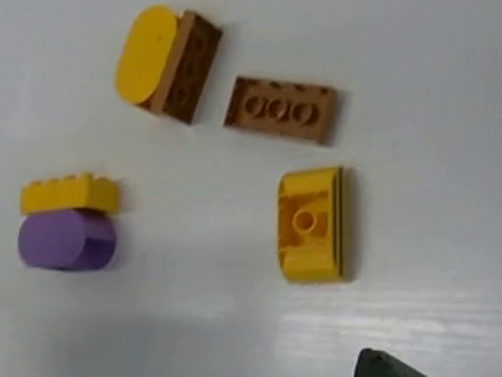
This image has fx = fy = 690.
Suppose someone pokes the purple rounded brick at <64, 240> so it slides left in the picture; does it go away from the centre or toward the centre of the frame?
away from the centre
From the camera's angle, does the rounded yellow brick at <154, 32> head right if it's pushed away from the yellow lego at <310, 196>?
no
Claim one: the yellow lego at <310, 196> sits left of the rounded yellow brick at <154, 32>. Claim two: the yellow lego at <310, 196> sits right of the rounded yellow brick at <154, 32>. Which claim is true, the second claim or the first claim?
the second claim
